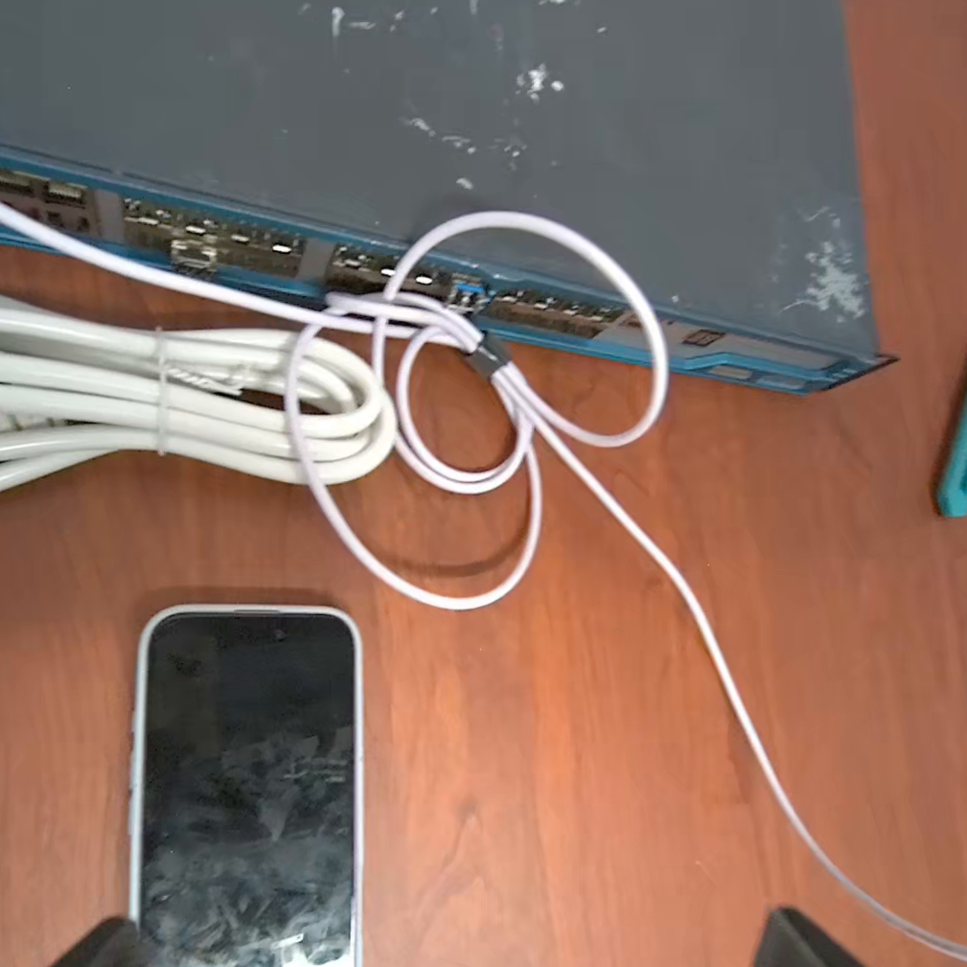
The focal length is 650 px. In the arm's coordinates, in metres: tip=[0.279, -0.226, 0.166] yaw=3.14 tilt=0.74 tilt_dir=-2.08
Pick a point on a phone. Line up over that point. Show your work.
Phone: at (248, 851)
Going straight down, the gripper lands at: (292, 792)
Error right in the picture ≈ -0.013 m
Error up in the picture ≈ -0.017 m
Picture right, in the arm's axes = (cos(yaw), sin(yaw)) = (cos(3.14), sin(3.14)) = (-1.000, 0.002)
Picture up, in the arm's axes = (-sin(yaw), cos(yaw)) = (-0.002, -1.000)
Move = error right × picture right + error up × picture up = -0.013 × (-1.000, 0.002) + (-0.017) × (-0.002, -1.000) = (0.013, 0.017) m
Goal = tip + move = (0.279, -0.226) + (0.013, 0.017) = (0.292, -0.209) m
Distance to move = √(0.013² + 0.017²) = 0.021 m
Lined up already (within 0.02 m)? 0.021 ≥ 0.02, so no
